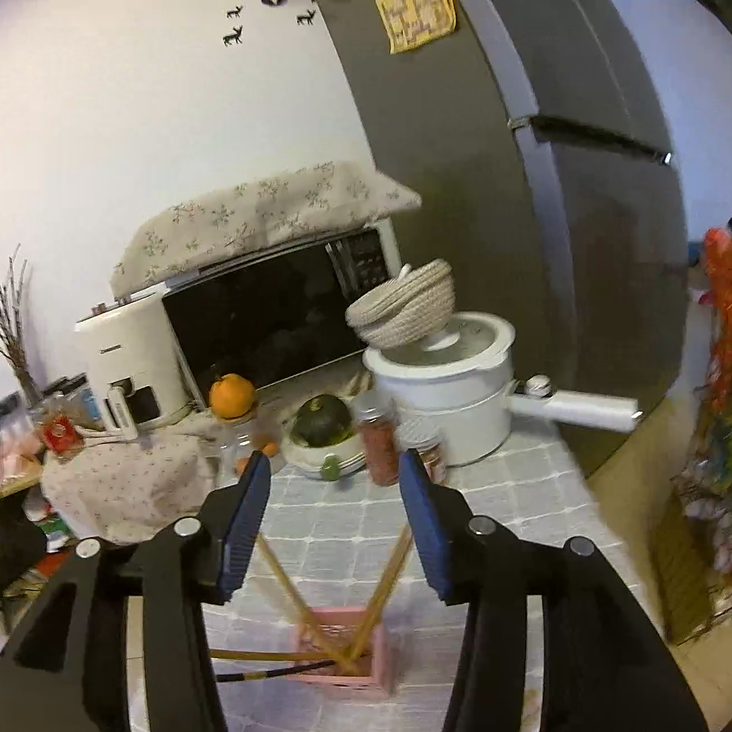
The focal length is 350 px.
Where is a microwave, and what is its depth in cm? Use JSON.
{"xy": [264, 317], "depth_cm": 66.3}
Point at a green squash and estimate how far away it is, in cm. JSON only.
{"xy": [324, 419], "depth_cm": 58.7}
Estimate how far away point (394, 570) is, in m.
0.24
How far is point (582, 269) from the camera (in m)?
0.47
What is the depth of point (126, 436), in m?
0.64
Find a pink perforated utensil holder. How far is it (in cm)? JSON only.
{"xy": [334, 618], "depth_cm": 26.4}
